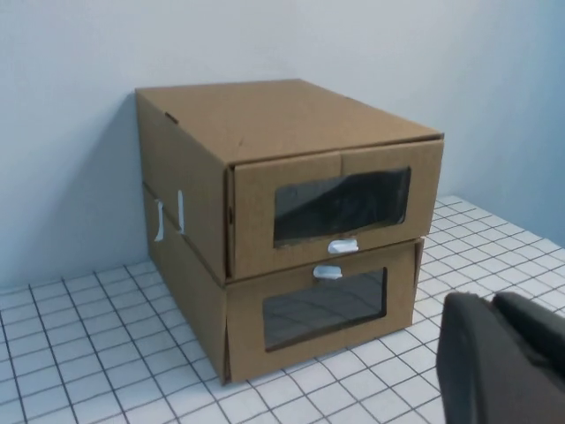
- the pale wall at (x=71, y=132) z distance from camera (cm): 74.3
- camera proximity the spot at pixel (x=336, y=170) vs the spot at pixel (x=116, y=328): spot at pixel (x=336, y=170)
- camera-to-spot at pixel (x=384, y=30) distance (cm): 93.7
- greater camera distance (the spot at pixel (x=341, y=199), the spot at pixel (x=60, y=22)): spot at pixel (x=60, y=22)
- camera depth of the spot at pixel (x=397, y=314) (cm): 71.3
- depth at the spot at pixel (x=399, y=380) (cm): 64.1
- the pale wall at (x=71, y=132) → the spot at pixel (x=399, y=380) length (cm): 53.8
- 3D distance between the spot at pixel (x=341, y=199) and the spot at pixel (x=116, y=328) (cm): 35.0
